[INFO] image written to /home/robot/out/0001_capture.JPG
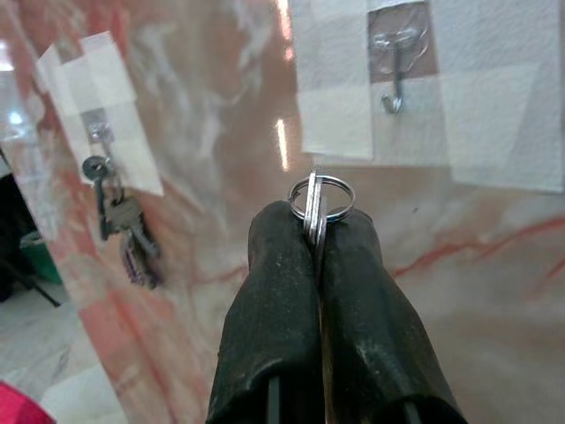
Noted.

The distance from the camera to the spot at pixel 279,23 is 0.152 meters.
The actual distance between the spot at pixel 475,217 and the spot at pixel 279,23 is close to 0.115 meters.
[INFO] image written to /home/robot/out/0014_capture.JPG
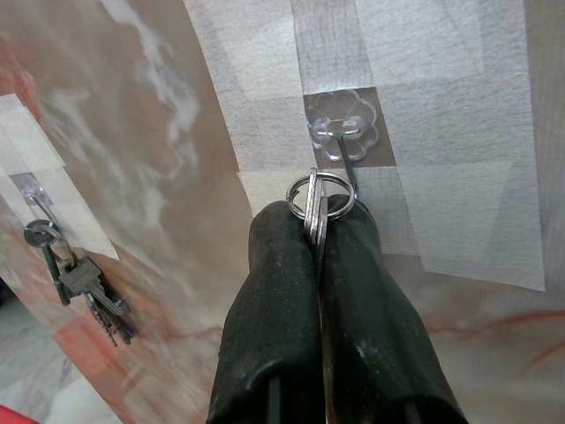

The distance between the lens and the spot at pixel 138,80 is 0.136 meters.
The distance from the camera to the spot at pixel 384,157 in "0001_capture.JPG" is 0.149 meters.
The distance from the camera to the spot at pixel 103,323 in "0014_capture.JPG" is 0.272 meters.
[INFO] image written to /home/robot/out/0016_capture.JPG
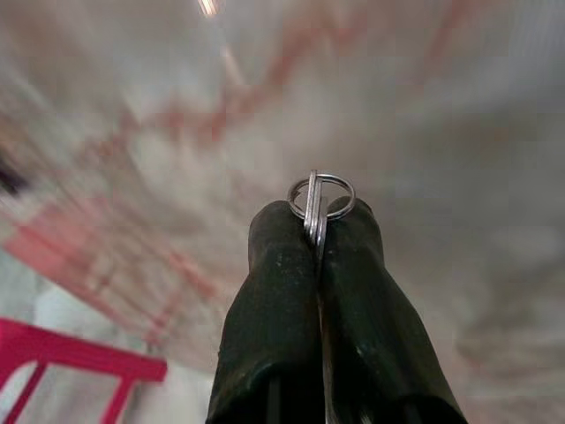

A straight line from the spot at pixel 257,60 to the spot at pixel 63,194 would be 0.185 meters long.
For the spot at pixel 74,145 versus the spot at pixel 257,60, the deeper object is the spot at pixel 74,145.
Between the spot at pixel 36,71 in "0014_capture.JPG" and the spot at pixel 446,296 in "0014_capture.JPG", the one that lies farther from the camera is the spot at pixel 36,71 in "0014_capture.JPG".
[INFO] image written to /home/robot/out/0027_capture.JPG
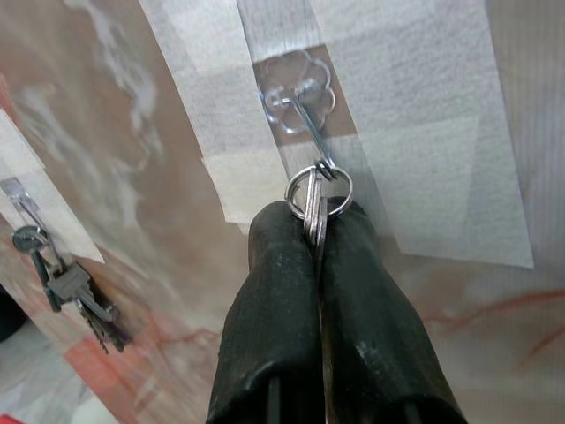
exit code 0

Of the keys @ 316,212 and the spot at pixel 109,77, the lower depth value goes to the keys @ 316,212.
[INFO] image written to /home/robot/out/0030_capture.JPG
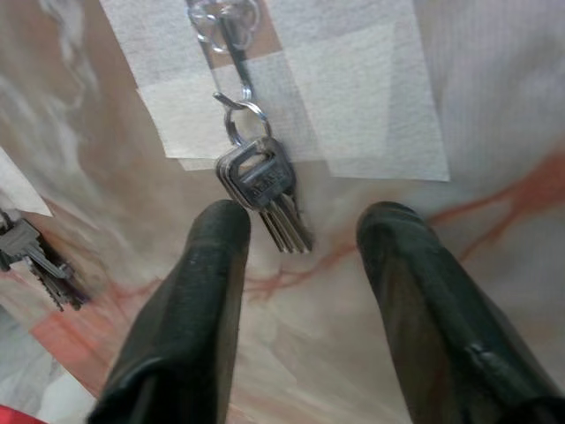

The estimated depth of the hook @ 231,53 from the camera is 0.104 meters.
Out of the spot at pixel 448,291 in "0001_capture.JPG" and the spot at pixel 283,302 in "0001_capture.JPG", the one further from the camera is the spot at pixel 448,291 in "0001_capture.JPG".
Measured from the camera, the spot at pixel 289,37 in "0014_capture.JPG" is 0.101 meters away.
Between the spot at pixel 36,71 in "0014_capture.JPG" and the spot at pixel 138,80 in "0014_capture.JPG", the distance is 0.065 meters.
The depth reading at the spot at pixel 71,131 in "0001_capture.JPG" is 0.278 meters.
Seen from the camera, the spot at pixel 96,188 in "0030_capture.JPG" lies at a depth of 0.176 meters.
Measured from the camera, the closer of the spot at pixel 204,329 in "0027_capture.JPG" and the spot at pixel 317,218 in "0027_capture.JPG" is the spot at pixel 317,218 in "0027_capture.JPG".
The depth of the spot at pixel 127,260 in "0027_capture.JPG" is 0.203 meters.
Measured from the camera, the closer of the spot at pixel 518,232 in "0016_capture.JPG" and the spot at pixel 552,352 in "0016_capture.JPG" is the spot at pixel 518,232 in "0016_capture.JPG".
